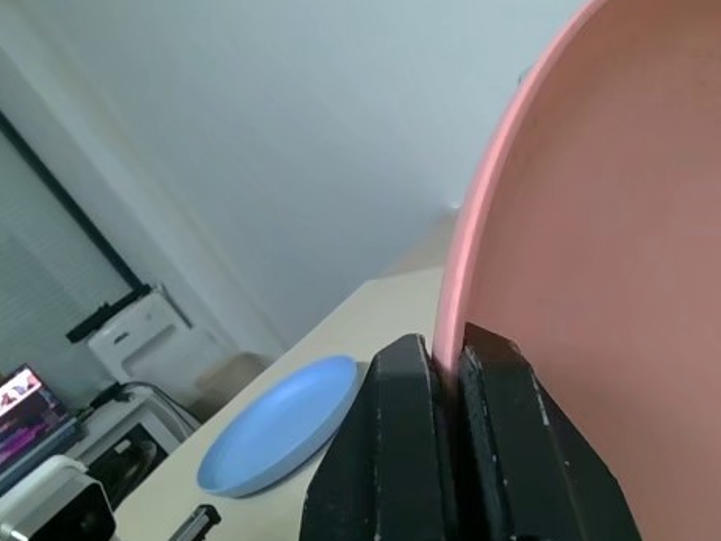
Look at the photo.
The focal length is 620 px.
Question: the depth at the spot at pixel column 313, row 523? Report lengths in cm. Answer in a sentence.
Answer: The distance from the camera to the spot at pixel column 313, row 523 comes out to 6.1 cm.

Question: Depth estimate for the spot at pixel column 581, row 258, please. Report lengths in cm. Answer in a sentence.
Answer: Looking through the camera, the spot at pixel column 581, row 258 is about 12.5 cm away.

Question: What's the depth to the spot at pixel column 612, row 302? Report lengths in cm. Answer in a sentence.
Answer: Looking through the camera, the spot at pixel column 612, row 302 is about 12.9 cm away.

Question: What's the range from the camera to the spot at pixel column 321, row 390? Report lengths in cm. Answer in a sentence.
Answer: Measured from the camera, the spot at pixel column 321, row 390 is 66.4 cm away.

